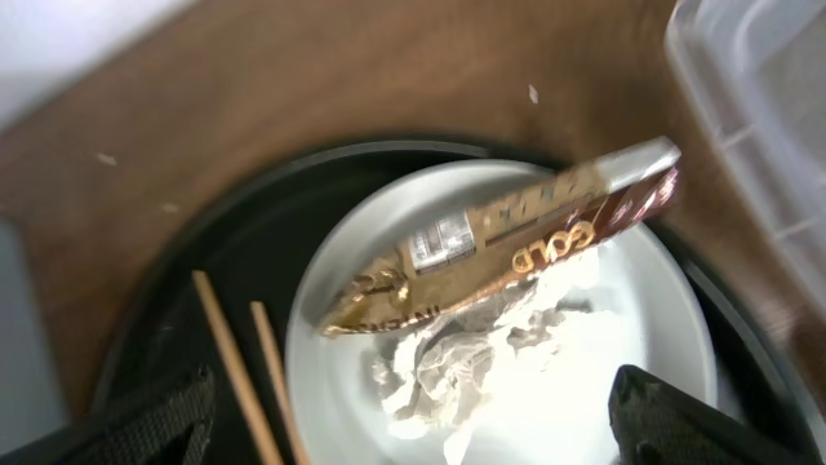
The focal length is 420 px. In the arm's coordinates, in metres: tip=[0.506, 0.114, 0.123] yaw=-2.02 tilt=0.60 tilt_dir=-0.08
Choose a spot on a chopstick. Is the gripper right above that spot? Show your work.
Chopstick: at (227, 348)
Going straight down, the gripper lands at: (467, 331)
Error right in the picture ~ -0.137 m
Error up in the picture ~ -0.014 m
Picture right, in the arm's axes = (cos(yaw), sin(yaw)) = (cos(-2.02), sin(-2.02)) = (-0.434, -0.901)
Picture up, in the arm's axes = (-sin(yaw), cos(yaw)) = (0.901, -0.434)
Move = error right * picture right + error up * picture up = -0.137 * (-0.434, -0.901) + (-0.014) * (0.901, -0.434) = (0.047, 0.130) m
Goal = tip + move = (0.506, 0.114) + (0.047, 0.130) = (0.553, 0.244) m
Distance to move = sqrt(0.047**2 + 0.130**2) = 0.138 m
Lined up (within 0.02 m)? 0.138 >= 0.02, so no
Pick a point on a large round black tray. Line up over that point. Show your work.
Large round black tray: at (251, 240)
Going straight down, the gripper lands at: (467, 331)
Error right in the picture ~ -0.125 m
Error up in the picture ~ 0.047 m
Picture right, in the arm's axes = (cos(yaw), sin(yaw)) = (cos(-2.02), sin(-2.02)) = (-0.434, -0.901)
Picture up, in the arm's axes = (-sin(yaw), cos(yaw)) = (0.901, -0.434)
Move = error right * picture right + error up * picture up = -0.125 * (-0.434, -0.901) + 0.047 * (0.901, -0.434) = (0.097, 0.092) m
Goal = tip + move = (0.506, 0.114) + (0.097, 0.092) = (0.603, 0.206) m
Distance to move = sqrt(0.097**2 + 0.092**2) = 0.134 m
Lined up before the move (within 0.02 m)? 0.134 >= 0.02, so no
